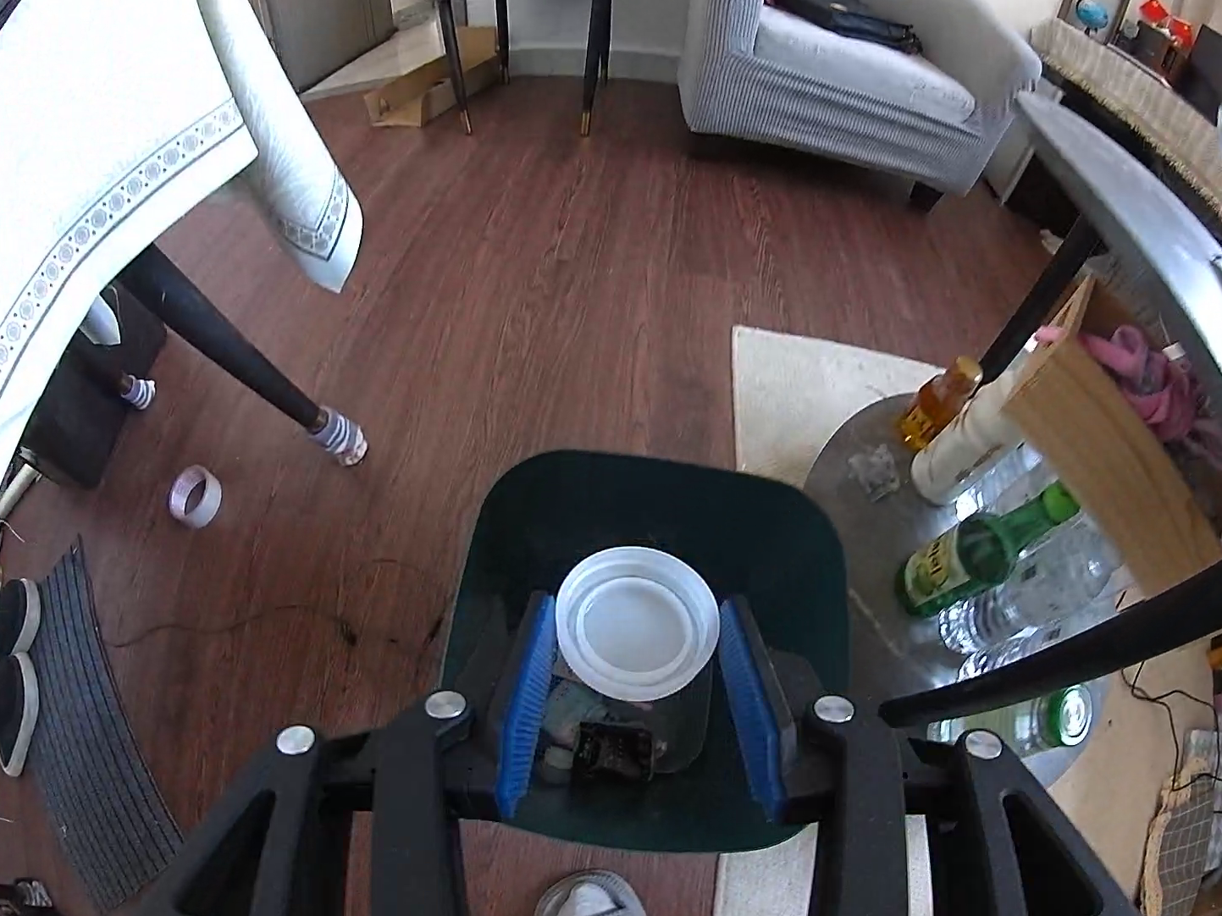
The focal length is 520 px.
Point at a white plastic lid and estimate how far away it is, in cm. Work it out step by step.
Position in the image: (638, 624)
Edges: (637, 547), (637, 701)
Span in the image = 701 - 547 = 154 px
Physical span ≈ 3.9 cm
Distance from the camera = focal length * physical span / span in the image = 520 * 3.9 / 154 = 13.2 cm
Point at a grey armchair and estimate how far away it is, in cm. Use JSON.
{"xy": [760, 74], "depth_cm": 72.6}
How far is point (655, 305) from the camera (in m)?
0.760
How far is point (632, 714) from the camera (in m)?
0.491
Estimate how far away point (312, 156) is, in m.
0.267
